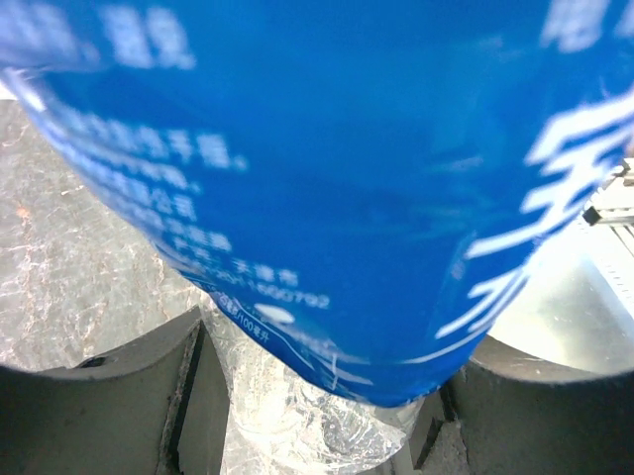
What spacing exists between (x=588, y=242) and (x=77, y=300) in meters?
0.759

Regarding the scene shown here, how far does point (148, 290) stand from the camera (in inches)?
19.08

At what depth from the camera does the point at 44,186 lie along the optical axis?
0.562 meters

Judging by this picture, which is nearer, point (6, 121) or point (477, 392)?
point (477, 392)

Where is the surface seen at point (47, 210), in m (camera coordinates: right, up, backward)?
(-0.387, 0.041, -0.538)

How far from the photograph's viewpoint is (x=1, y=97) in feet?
2.176

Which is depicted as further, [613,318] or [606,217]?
[606,217]

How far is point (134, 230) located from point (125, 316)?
13.2 centimetres

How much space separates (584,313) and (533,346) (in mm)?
114

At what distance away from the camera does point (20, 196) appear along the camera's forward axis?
0.547 metres

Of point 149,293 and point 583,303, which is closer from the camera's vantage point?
point 149,293

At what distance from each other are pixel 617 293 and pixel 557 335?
0.150 m

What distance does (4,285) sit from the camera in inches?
18.25

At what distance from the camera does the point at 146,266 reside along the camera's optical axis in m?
0.505

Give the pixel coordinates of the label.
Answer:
(347,168)

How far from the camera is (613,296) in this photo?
0.575m

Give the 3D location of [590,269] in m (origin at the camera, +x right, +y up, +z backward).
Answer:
(0.421, -0.048, -0.603)

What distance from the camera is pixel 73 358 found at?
1.391 ft
